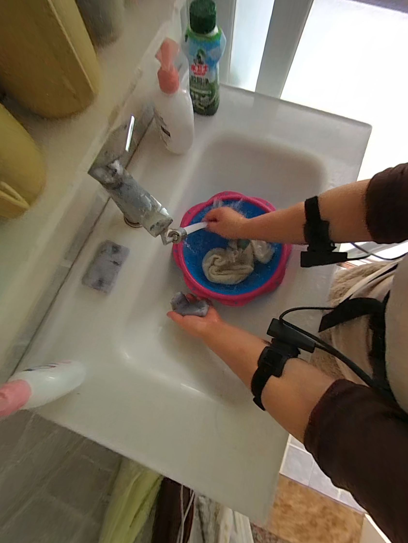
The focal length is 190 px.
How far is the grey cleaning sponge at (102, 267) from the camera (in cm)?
38.2
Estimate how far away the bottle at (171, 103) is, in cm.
35.6
